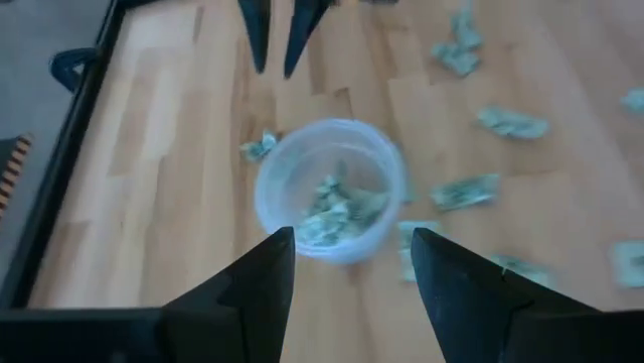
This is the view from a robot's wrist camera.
Prompt: A hand sweeping in sideways from the right side of the frame would come level with which one first, the small packet near (459, 195) or the translucent white cup near (334, 140)?
Response: the small packet

Prompt: Does nudging the small packet near (459, 195) on its left side, as the camera sees it, move it farther or closer, relative to the translucent white cup near (334, 140)?
Response: farther

